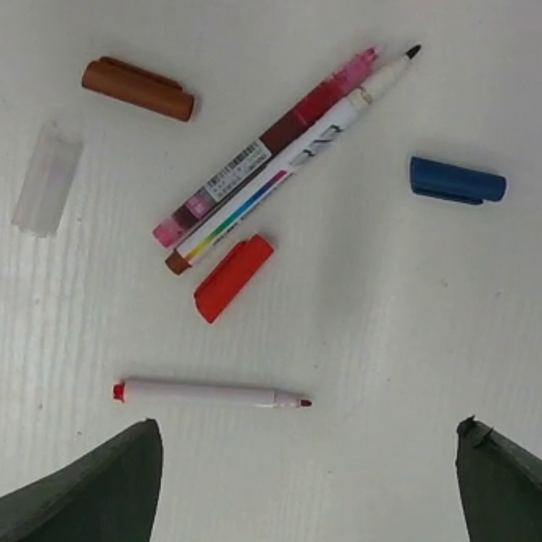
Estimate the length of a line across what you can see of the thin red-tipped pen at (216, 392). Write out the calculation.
Real size: about 8.4 cm
Opposite edges: (114, 388), (303, 397)
Size in pixels = sqrt((303 - 114)^2 + (397 - 388)^2) = 189 px
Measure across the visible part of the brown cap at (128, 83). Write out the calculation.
Real size: about 4.3 cm
Opposite edges: (86, 69), (196, 106)
Size in pixels = sqrt((196 - 86)^2 + (106 - 69)^2) = 116 px
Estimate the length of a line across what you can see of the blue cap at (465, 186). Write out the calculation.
Real size: about 4.3 cm
Opposite edges: (408, 173), (505, 195)
Size in pixels = sqrt((505 - 408)^2 + (195 - 173)^2) = 99 px
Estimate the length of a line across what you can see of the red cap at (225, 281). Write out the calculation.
Real size: about 4.3 cm
Opposite edges: (198, 313), (264, 236)
Size in pixels = sqrt((264 - 198)^2 + (313 - 236)^2) = 101 px
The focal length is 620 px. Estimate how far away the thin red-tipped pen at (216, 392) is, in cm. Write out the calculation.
Depth = focal length * real size / size in pixels = 620 * 8.4 / 189 = 27.6 cm
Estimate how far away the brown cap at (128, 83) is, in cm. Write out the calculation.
Depth = focal length * real size / size in pixels = 620 * 4.3 / 116 = 23.0 cm
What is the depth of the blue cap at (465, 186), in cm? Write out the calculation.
Depth = focal length * real size / size in pixels = 620 * 4.3 / 99 = 26.9 cm
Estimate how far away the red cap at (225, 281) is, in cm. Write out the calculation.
Depth = focal length * real size / size in pixels = 620 * 4.3 / 101 = 26.4 cm
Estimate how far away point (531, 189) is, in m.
0.268
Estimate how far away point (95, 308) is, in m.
0.266
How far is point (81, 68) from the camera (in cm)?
24.1
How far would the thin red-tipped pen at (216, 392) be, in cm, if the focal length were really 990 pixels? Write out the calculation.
Depth = focal length * real size / size in pixels = 990 * 8.4 / 189 = 44.0 cm
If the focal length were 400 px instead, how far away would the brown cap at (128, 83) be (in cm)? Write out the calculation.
Depth = focal length * real size / size in pixels = 400 * 4.3 / 116 = 14.8 cm
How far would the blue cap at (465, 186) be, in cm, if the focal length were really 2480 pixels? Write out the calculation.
Depth = focal length * real size / size in pixels = 2480 * 4.3 / 99 = 107.7 cm
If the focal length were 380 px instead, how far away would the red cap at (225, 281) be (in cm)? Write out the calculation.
Depth = focal length * real size / size in pixels = 380 * 4.3 / 101 = 16.2 cm
